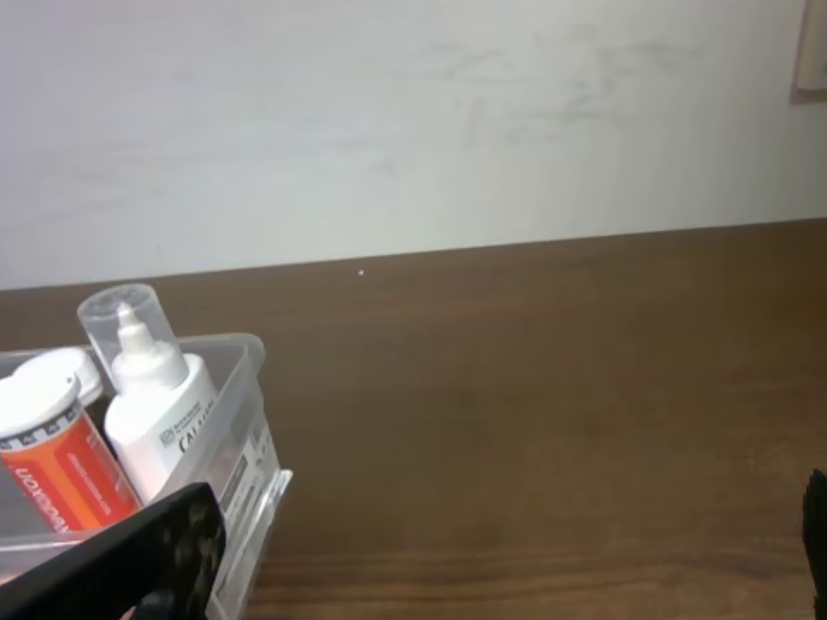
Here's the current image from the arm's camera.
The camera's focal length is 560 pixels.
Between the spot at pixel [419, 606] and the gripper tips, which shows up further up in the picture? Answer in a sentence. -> The gripper tips are further up in the picture.
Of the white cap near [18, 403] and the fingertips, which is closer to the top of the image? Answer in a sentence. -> The white cap near [18, 403] is nearer the top of the image than the fingertips.
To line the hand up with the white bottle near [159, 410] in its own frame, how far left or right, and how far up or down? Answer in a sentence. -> The in-plane displacement from the gripper axis to the white bottle near [159, 410] amounts to 147mm to the left and 72mm down.
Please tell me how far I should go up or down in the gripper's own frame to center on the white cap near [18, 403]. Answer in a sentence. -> For the arm to point straight at the white cap near [18, 403], its up/down shift in the end effector's frame is 40mm down.
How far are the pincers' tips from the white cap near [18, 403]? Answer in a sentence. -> The fingertips are 193mm from the white cap near [18, 403].
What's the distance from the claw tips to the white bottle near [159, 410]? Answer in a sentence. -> That's about 210mm.
